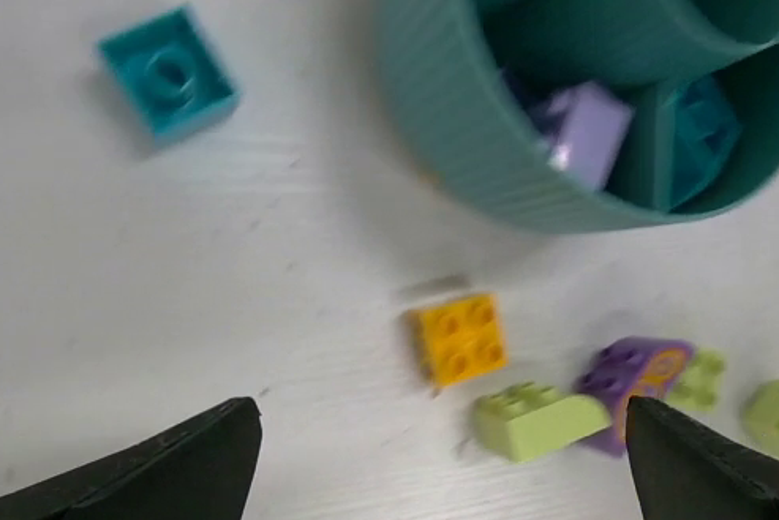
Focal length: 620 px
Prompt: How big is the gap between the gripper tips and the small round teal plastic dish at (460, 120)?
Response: around 9.1 centimetres

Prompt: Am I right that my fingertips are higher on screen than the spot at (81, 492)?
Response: yes

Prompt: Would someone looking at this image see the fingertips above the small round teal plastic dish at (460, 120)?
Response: no

